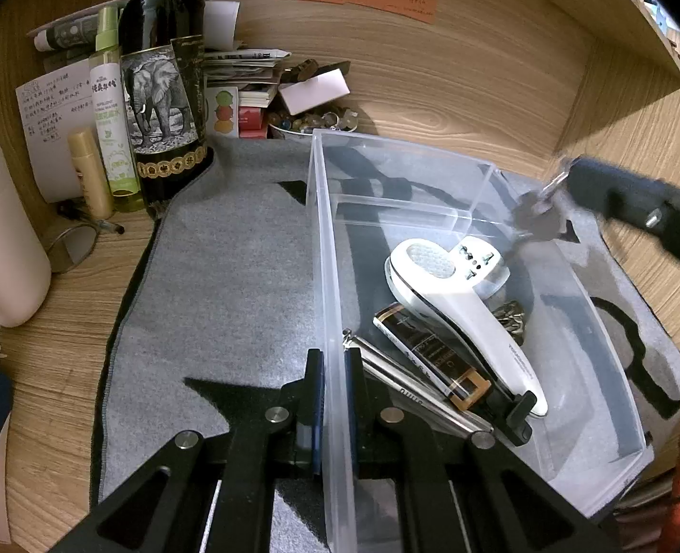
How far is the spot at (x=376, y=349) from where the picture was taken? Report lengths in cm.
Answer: roughly 15.9 centimeters
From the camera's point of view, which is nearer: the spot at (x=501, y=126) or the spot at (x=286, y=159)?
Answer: the spot at (x=286, y=159)
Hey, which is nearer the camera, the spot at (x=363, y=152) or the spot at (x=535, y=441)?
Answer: the spot at (x=535, y=441)
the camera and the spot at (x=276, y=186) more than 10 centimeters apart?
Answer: yes
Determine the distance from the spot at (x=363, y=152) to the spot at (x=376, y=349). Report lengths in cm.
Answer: roughly 14.8 centimeters
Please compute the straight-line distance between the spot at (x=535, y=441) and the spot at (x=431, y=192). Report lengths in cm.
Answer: roughly 21.9 centimeters
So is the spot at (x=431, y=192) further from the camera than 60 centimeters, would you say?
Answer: no
